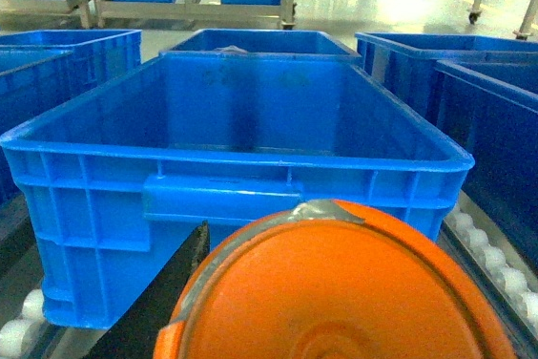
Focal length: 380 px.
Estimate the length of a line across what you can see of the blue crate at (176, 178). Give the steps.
Actual span ~ 32.7 cm
Opposite edges: (31, 218), (415, 114)
Span in pixels = sqrt((415 - 31)**2 + (218 - 114)**2) = 398 px
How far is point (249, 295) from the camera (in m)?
0.08
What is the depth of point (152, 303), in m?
0.07
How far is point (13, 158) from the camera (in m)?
0.26
